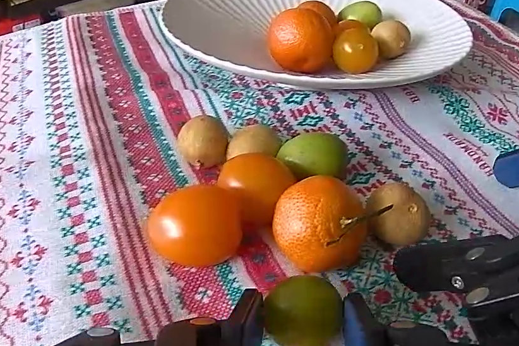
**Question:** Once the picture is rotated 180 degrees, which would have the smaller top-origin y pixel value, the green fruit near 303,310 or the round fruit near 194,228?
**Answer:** the green fruit

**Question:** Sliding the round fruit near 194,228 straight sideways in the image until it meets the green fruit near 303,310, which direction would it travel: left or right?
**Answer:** right

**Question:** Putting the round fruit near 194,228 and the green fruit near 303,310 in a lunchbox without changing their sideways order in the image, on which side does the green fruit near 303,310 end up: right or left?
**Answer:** right

